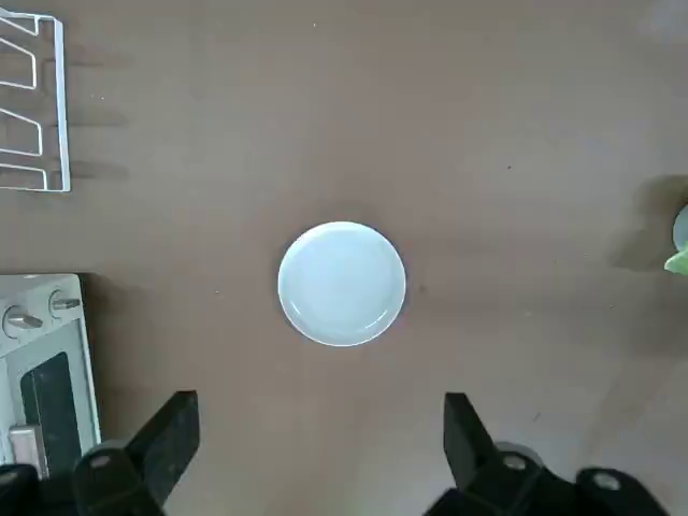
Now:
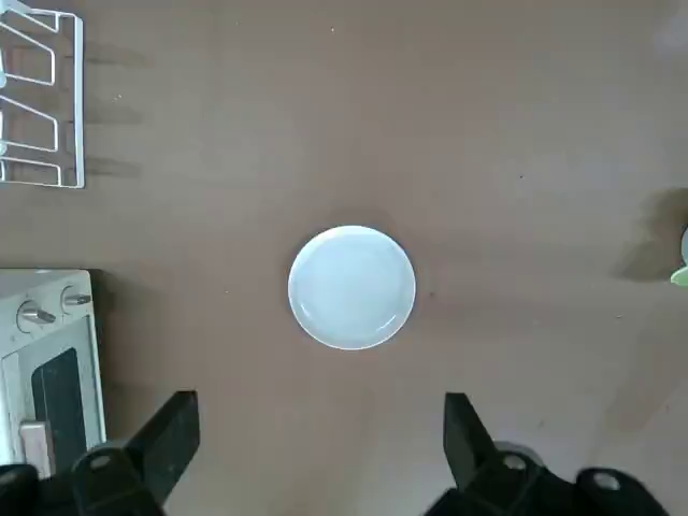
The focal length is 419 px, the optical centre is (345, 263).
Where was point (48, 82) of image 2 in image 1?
[30, 86]
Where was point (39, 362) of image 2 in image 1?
[28, 367]
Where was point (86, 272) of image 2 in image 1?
[75, 276]
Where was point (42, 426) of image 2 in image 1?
[33, 430]
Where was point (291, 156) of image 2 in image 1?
[277, 154]
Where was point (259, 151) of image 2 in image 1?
[245, 149]
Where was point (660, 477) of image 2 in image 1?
[657, 466]
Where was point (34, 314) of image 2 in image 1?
[21, 319]
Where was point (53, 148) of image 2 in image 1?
[37, 153]
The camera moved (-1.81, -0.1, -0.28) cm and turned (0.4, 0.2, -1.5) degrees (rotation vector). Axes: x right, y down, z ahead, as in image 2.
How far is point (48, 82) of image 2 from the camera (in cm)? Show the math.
In image 1: (30, 86)
Lens distortion: small
Corrected for the turn = (30, 86) rotated by (-0.4, -0.2, 1.5) degrees = (33, 81)
Disparity in x = 33 − 48 = -15 px
Pixels from centre = 33 − 345 = -312 px
Depth = (focal length × move right − pixels from centre × move ahead) / disparity = (419 × (-1.81) − (-312) × (-0.28)) / (-15) = (-758.39 − 87.36) / (-15) = -845.75 / (-15) = 56.4 cm
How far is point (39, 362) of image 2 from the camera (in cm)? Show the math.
In image 1: (28, 367)
Lens distortion: small
Corrected for the turn = (28, 367) rotated by (-0.4, -0.2, 1.5) degrees = (22, 362)
Disparity in x = 22 − 39 = -17 px
Pixels from centre = 22 − 345 = -323 px
Depth = (focal length × move right − pixels from centre × move ahead) / disparity = (419 × (-1.81) − (-323) × (-0.28)) / (-17) = (-758.39 − 90.44) / (-17) = -848.83 / (-17) = 49.9 cm
